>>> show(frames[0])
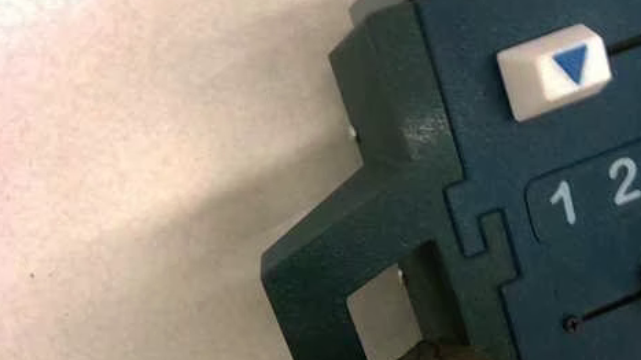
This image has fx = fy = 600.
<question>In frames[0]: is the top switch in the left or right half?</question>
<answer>right</answer>
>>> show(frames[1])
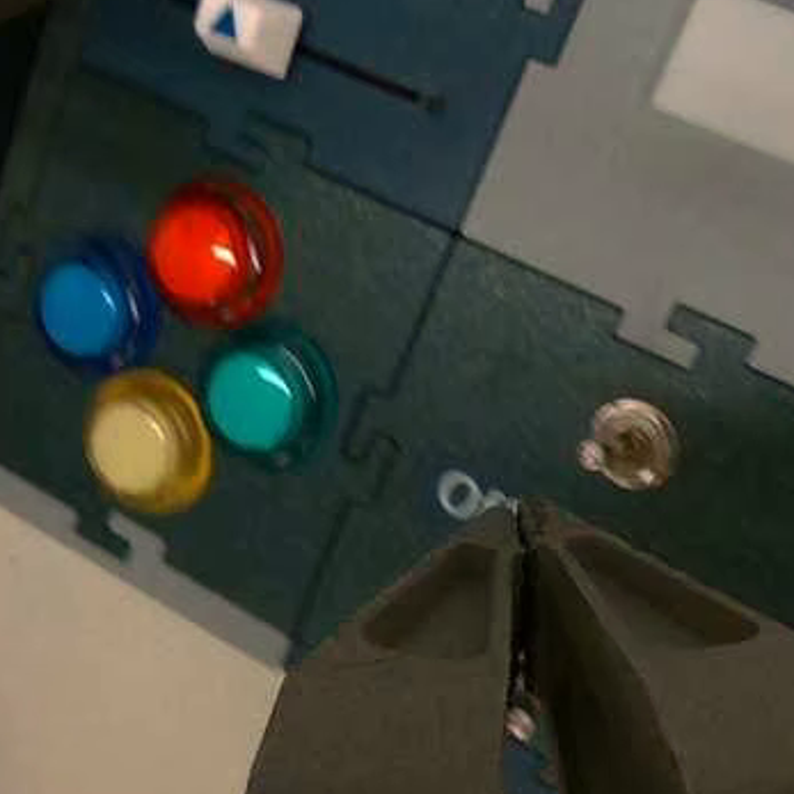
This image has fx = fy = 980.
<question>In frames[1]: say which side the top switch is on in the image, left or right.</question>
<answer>right</answer>
